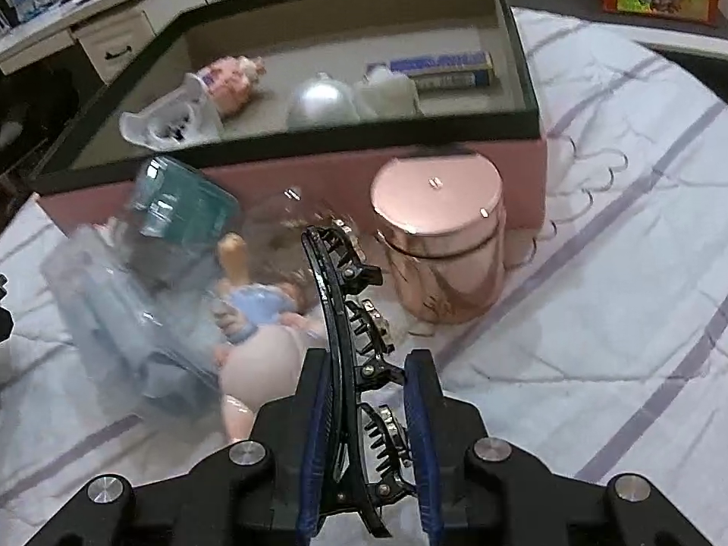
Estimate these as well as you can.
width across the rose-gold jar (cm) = 4.0
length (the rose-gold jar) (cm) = 6.1
